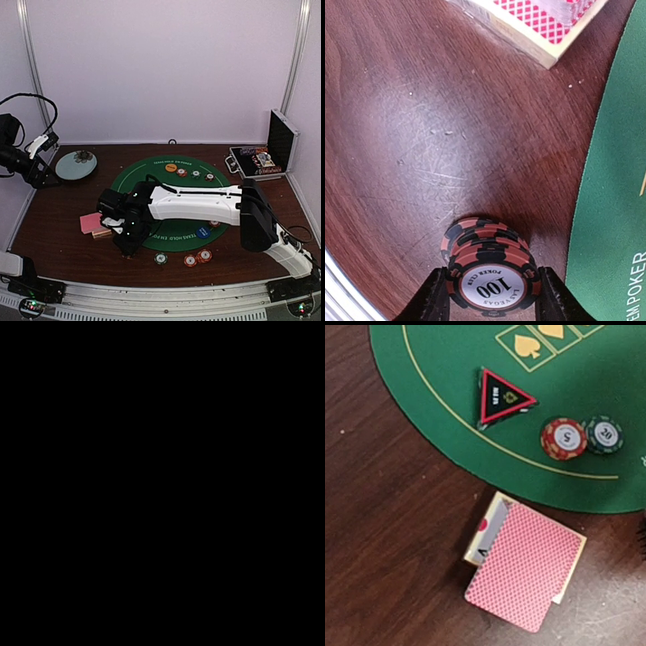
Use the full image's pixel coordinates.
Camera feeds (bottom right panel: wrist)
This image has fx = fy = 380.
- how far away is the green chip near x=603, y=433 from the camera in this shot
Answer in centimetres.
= 36.9
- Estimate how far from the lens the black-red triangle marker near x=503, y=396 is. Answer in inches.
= 14.1
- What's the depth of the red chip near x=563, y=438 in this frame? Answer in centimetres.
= 35.2
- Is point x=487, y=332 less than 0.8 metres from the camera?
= Yes.
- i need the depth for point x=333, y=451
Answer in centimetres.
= 33.1
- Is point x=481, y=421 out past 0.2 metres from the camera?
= Yes.
